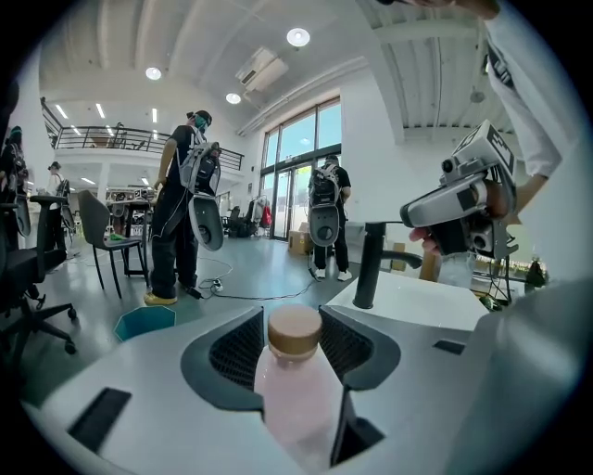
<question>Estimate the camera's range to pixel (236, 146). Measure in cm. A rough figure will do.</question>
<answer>483</answer>
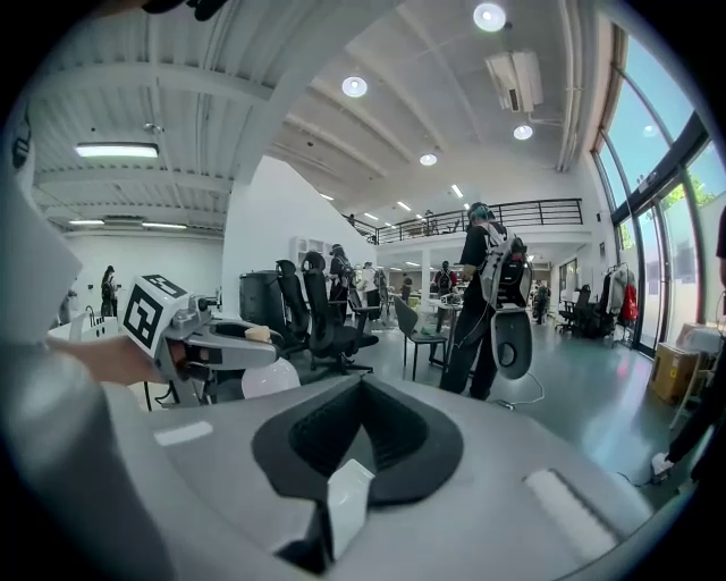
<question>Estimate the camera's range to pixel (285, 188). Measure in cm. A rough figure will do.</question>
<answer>300</answer>
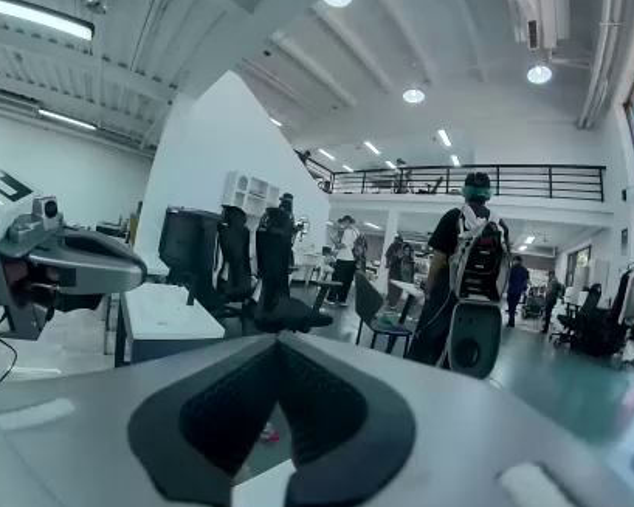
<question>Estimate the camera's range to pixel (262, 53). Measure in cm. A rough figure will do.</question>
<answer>438</answer>
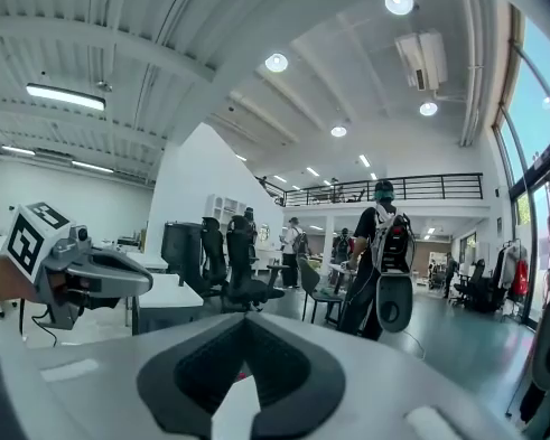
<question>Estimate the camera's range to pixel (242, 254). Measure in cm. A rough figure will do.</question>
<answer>150</answer>
